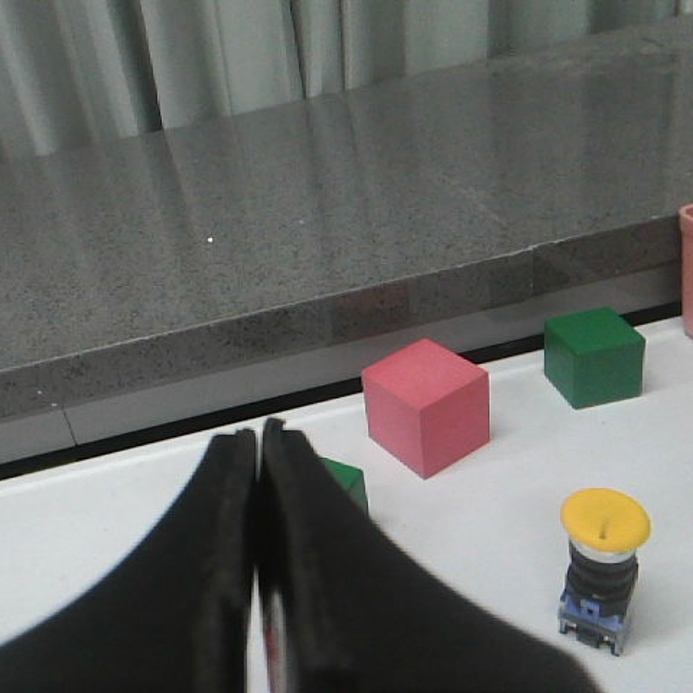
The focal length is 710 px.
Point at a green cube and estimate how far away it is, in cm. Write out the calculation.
Position in the image: (594, 352)
Edges: (545, 366), (644, 348)
Apparent size = sqrt((644 - 545)**2 + (366 - 348)**2) = 101 px
Real size ~ 6.9 cm
Distance from the camera = focal length * real size / apparent size = 710 * 6.9 / 101 = 48.5 cm
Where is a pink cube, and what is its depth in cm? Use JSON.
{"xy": [426, 396], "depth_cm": 46.2}
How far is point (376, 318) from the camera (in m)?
0.540
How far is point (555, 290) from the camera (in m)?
0.551
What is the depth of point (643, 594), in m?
0.377
